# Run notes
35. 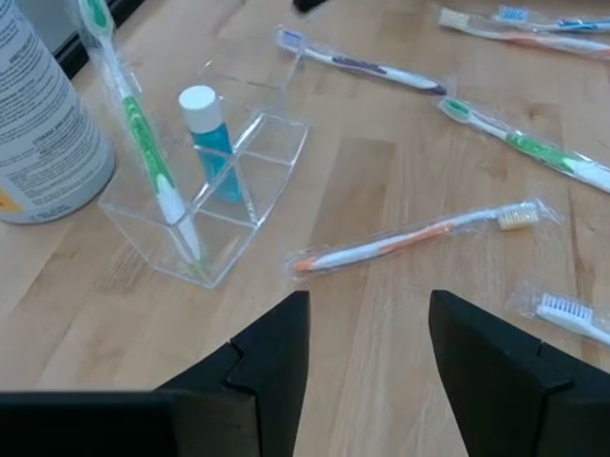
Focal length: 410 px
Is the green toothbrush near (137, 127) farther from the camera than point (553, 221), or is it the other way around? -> Point (553, 221)
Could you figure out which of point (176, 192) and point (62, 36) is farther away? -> Point (62, 36)
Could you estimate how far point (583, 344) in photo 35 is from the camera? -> 0.243 metres
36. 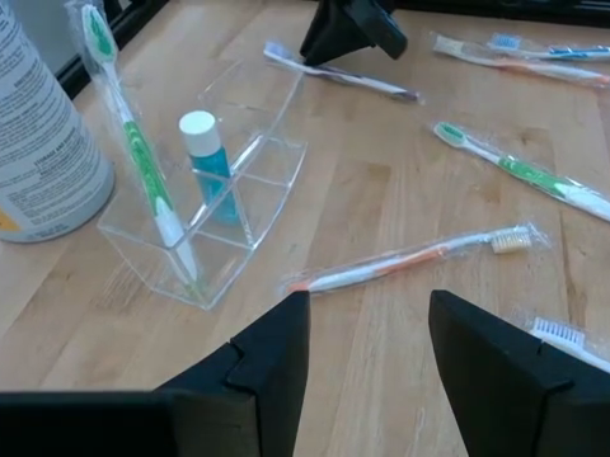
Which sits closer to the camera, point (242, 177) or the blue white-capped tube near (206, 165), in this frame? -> The blue white-capped tube near (206, 165)
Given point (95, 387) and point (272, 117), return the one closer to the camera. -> Point (95, 387)
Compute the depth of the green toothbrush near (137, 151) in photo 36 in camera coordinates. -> 0.261 metres
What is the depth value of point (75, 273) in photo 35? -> 0.310 metres
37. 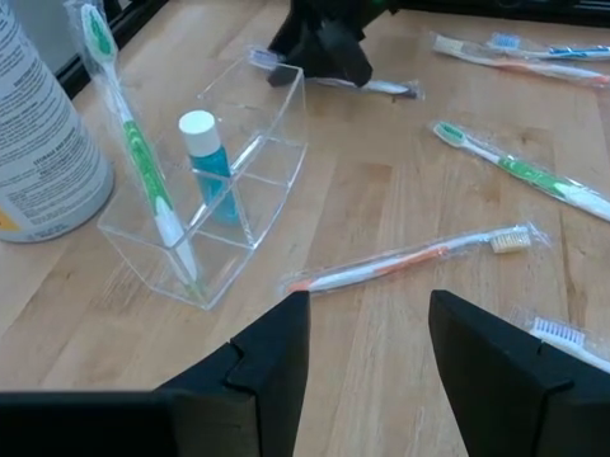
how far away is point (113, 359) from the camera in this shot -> 0.277 metres
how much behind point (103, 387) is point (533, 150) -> 0.094 metres
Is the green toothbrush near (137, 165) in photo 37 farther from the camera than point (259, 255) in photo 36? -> No
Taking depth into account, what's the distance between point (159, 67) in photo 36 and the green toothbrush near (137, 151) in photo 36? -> 0.265 metres
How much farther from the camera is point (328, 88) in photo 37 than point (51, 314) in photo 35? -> 0.142 metres
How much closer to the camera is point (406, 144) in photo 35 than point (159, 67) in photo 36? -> 0.128 metres
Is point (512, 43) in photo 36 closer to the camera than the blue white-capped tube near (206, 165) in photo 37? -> No
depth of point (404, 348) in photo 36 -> 0.264 metres
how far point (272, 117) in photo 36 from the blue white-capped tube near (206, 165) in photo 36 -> 0.159 metres
